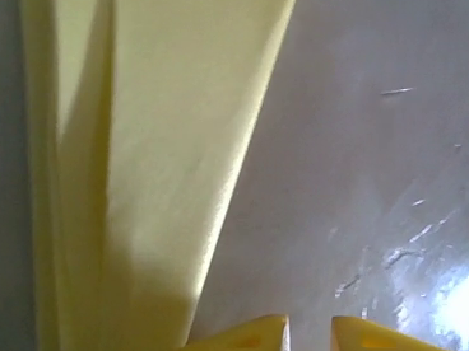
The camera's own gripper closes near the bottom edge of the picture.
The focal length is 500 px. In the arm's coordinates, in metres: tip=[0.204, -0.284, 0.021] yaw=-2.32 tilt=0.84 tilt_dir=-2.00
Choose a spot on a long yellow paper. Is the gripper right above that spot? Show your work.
Long yellow paper: pixel (163, 78)
Where the gripper would land: (283, 325)
Gap right in the image ≈ -0.024 m
Gap up in the image ≈ 0.049 m
Image right, in the arm's axes = (cos(yaw), sin(yaw)) = (cos(-2.32), sin(-2.32)) = (-0.681, -0.732)
Image up, in the arm's axes = (-sin(yaw), cos(yaw)) = (0.732, -0.681)
Move = gap right * image right + gap up * image up = -0.024 * (-0.681, -0.732) + 0.049 * (0.732, -0.681) = (0.052, -0.016) m
Target = tip + move = (0.204, -0.284) + (0.052, -0.016) = (0.256, -0.300) m
Distance to move = sqrt(0.052^2 + (-0.016)^2) = 0.054 m
Lined up (within 0.02 m)? 0.054 >= 0.02, so no
